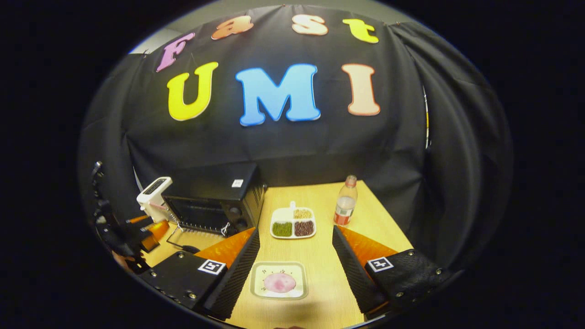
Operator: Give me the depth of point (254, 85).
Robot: Somewhere near 467 mm.
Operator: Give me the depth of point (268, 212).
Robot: Somewhere near 561 mm.
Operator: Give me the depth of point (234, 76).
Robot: Somewhere near 440 mm.
